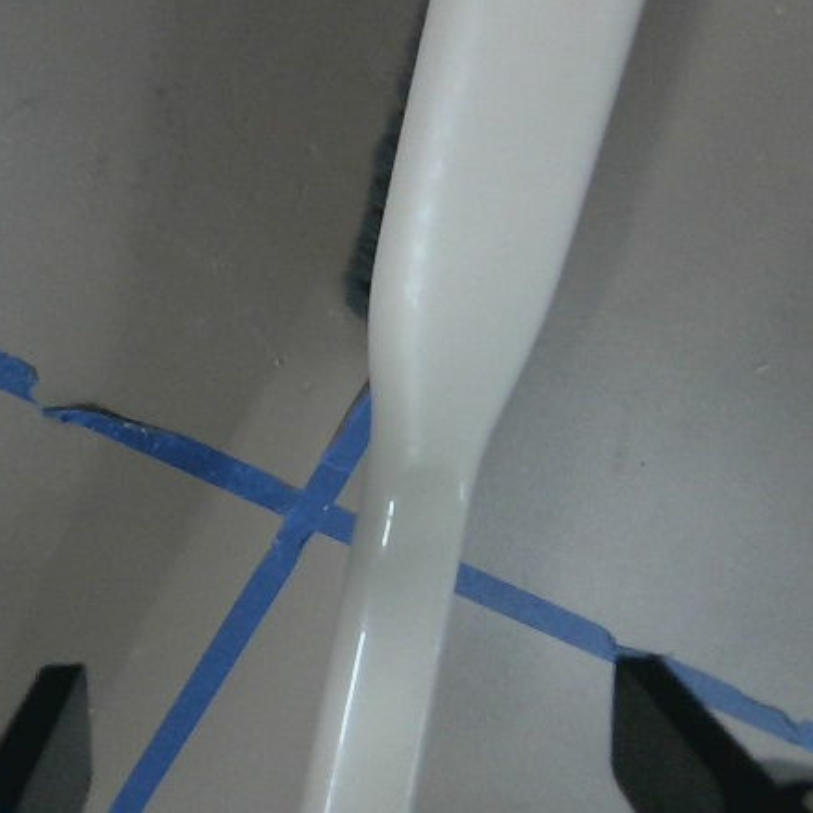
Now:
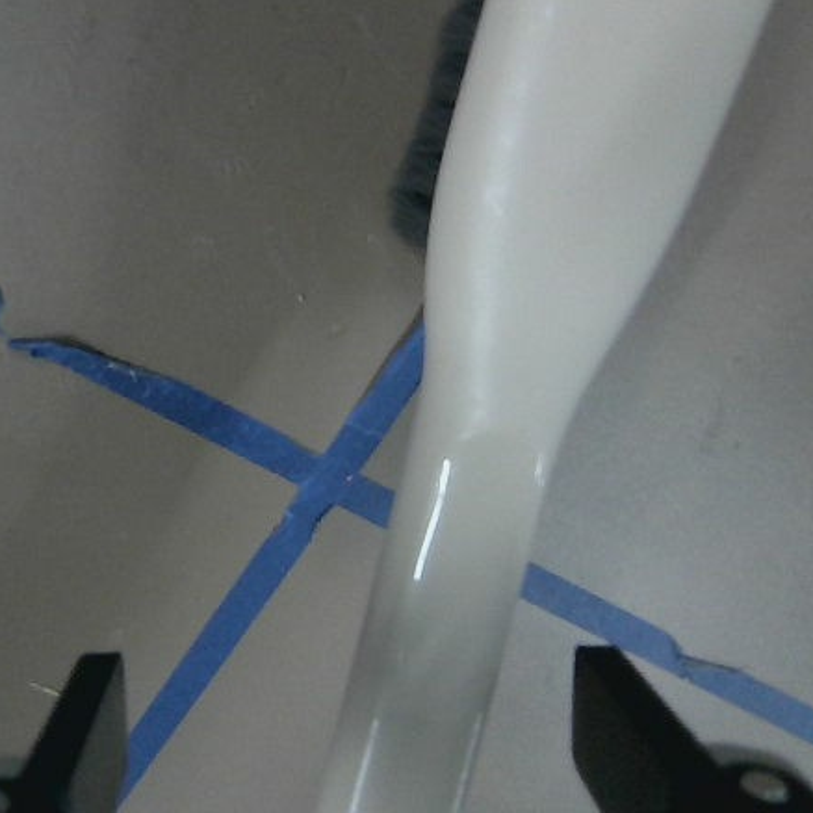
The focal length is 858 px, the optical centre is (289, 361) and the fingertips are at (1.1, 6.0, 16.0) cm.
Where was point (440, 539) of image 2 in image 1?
[389, 556]
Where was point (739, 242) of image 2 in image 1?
[624, 300]
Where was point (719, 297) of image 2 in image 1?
[613, 345]
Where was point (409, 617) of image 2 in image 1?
[366, 626]
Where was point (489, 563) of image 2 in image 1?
[426, 576]
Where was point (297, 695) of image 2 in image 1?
[292, 696]
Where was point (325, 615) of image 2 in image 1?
[312, 625]
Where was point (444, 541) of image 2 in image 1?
[391, 558]
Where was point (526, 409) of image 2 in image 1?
[453, 447]
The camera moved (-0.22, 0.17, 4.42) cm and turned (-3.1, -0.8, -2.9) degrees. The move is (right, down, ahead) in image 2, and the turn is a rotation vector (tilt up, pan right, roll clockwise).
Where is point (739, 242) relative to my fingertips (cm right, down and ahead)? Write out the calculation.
Match in image 1: (624, 300)
Lens distortion: small
With the camera's turn undone = (624, 300) rotated by (3.1, 0.8, 2.9) degrees = (643, 270)
Shift in x = 643 - 739 = -96 px
Pixels from centre = 643 - 289 = 354 px
Depth = (focal length · move right - pixels from centre · move ahead) / shift = (858 · (-0.22) - 354 · 4.42) / (-96) = (-188.76 - 1564.68) / (-96) = -1753.44 / (-96) = 18.3 cm
Right of the camera = (x - centre x) · depth / focal length = (739 - 289) · 18.3 / 858 = 9.6 cm
Down from the camera = (y - centre y) · depth / focal length = (242 - 361) · 18.3 / 858 = -2.5 cm
From the fingertips = (right, down, depth) - fingertips = (9.6, -2.5, 18.3) - (1.1, 6.0, 16.0) = (8.5, -8.5, 2.3) cm
Between the fingers? no
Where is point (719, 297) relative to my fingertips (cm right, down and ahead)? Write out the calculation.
Match in image 1: (613, 345)
Lens distortion: small
With the camera's turn undone = (613, 345) rotated by (3.1, 0.8, 2.9) degrees = (629, 315)
Shift in x = 629 - 719 = -90 px
Pixels from centre = 629 - 289 = 340 px
Depth = (focal length · move right - pixels from centre · move ahead) / shift = (858 · (-0.22) - 340 · 4.42) / (-90) = (-188.76 - 1502.8) / (-90) = -1691.56 / (-90) = 18.8 cm
Right of the camera = (x - centre x) · depth / focal length = (719 - 289) · 18.8 / 858 = 9.4 cm
Down from the camera = (y - centre y) · depth / focal length = (297 - 361) · 18.8 / 858 = -1.4 cm
From the fingertips = (right, down, depth) - fingertips = (9.4, -1.4, 18.8) - (1.1, 6.0, 16.0) = (8.3, -7.4, 2.8) cm
Between the fingers? no
